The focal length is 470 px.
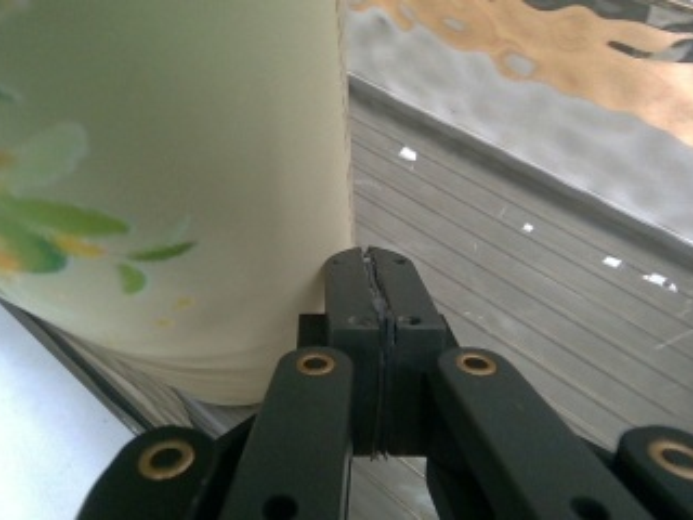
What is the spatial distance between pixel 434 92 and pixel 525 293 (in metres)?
0.088

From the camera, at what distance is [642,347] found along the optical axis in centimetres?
15.7

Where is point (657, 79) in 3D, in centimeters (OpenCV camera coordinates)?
(8.7, -5.1, 13.5)

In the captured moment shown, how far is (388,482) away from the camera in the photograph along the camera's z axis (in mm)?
137

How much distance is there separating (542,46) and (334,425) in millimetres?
139

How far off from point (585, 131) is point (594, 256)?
4.4cm

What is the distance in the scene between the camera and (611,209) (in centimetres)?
17.9

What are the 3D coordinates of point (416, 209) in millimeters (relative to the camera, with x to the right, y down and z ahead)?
(27, -20, 184)

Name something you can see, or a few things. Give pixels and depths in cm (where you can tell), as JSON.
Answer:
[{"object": "ribbed tray floor", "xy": [535, 269], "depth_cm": 17.1}, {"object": "green bottle", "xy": [135, 172]}]

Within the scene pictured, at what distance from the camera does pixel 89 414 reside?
0.156 meters

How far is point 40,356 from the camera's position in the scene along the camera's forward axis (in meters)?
0.166

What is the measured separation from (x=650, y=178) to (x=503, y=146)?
0.052 metres

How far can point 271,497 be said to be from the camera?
48 millimetres

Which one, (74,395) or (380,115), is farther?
(380,115)

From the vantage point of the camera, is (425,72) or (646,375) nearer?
(646,375)

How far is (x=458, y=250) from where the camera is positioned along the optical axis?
17.6 centimetres

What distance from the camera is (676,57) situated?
0.128m

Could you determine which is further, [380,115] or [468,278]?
[380,115]
